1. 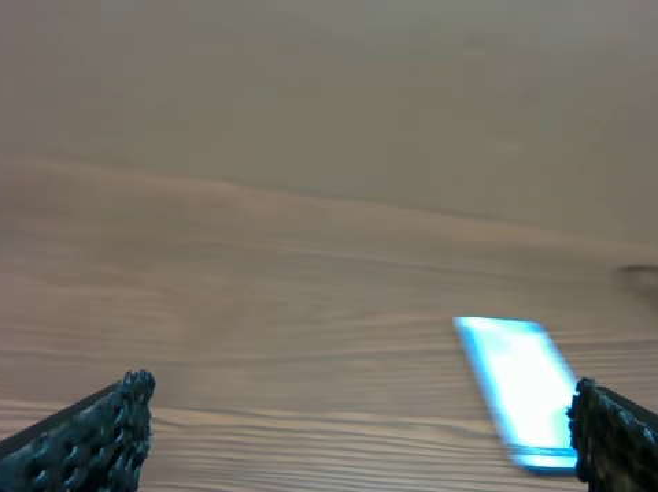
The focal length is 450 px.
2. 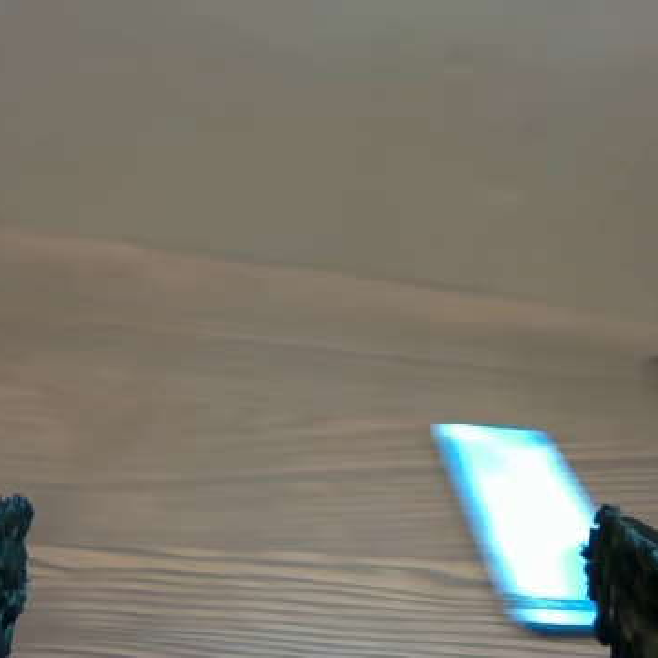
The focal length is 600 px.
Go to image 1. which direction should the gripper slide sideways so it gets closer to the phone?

right

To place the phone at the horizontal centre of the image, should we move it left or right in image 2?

left

